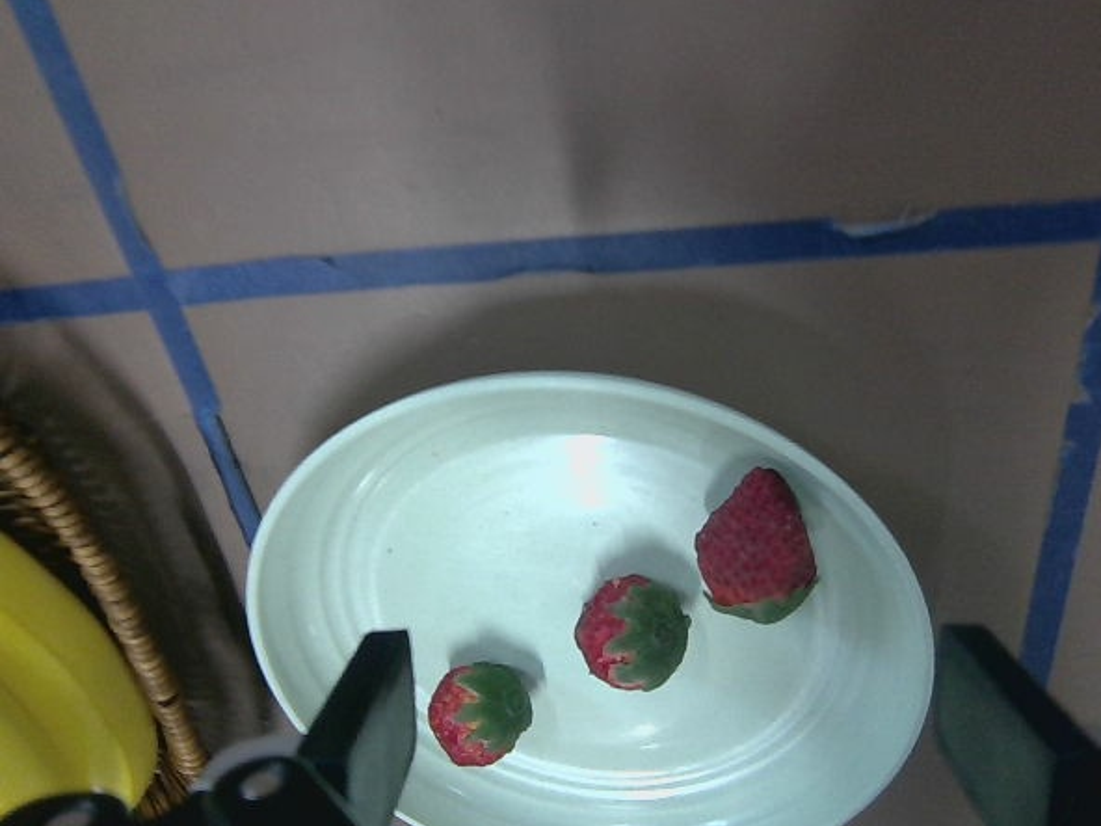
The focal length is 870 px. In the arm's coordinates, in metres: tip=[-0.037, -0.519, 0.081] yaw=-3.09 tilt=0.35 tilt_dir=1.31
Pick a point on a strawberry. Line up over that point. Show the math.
Strawberry: at (754, 551)
Where the gripper would land: (691, 445)
Offset right in the image ≈ 0.016 m
Offset up in the image ≈ -0.017 m
Image right, in the arm's axes = (cos(yaw), sin(yaw)) = (cos(-3.09), sin(-3.09)) = (-0.999, -0.052)
Image up, in the arm's axes = (-sin(yaw), cos(yaw)) = (0.052, -0.999)
Move = offset right × image right + offset up × image up = 0.016 × (-0.999, -0.052) + (-0.017) × (0.052, -0.999) = (-0.017, 0.016) m
Goal = tip + move = (-0.037, -0.519) + (-0.017, 0.016) = (-0.054, -0.503) m
Length of the move = √((-0.017)² + 0.016²) = 0.023 m
Already lined up (within 0.02 m)? 0.023 ≥ 0.02, so no
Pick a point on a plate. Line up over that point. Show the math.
Plate: at (469, 512)
Where the gripper would land: (691, 445)
Offset right in the image ≈ -0.063 m
Offset up in the image ≈ -0.030 m
Image right, in the arm's axes = (cos(yaw), sin(yaw)) = (cos(-3.09), sin(-3.09)) = (-0.999, -0.052)
Image up, in the arm's axes = (-sin(yaw), cos(yaw)) = (0.052, -0.999)
Move = offset right × image right + offset up × image up = -0.063 × (-0.999, -0.052) + (-0.030) × (0.052, -0.999) = (0.061, 0.033) m
Goal = tip + move = (-0.037, -0.519) + (0.061, 0.033) = (0.024, -0.486) m
Length of the move = √(0.061² + 0.033²) = 0.069 m
Already lined up (within 0.02 m)? 0.069 ≥ 0.02, so no
